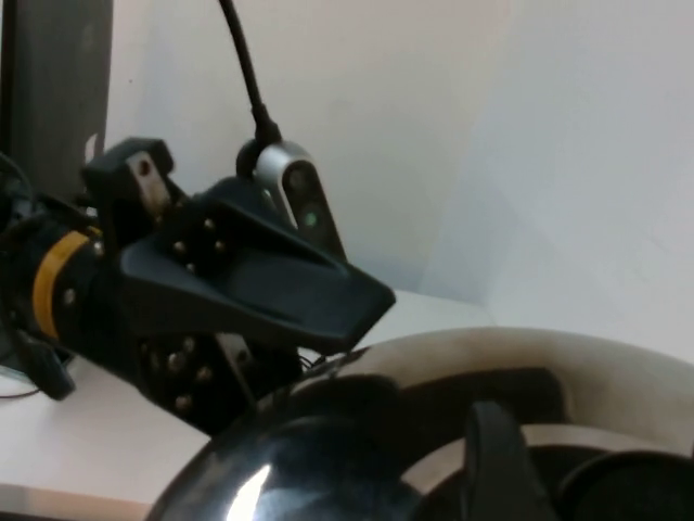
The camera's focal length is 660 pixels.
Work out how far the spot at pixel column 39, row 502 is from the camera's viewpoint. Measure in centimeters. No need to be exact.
~58 centimeters
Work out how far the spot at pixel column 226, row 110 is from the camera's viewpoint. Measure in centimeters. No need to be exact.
~123 centimeters
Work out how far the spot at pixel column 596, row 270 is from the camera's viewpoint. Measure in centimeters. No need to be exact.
~84 centimeters
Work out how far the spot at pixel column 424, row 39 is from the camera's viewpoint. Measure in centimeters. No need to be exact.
~119 centimeters
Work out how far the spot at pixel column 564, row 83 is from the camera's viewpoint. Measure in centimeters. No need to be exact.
~95 centimeters
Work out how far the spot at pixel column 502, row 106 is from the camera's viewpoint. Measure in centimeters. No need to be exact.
~113 centimeters
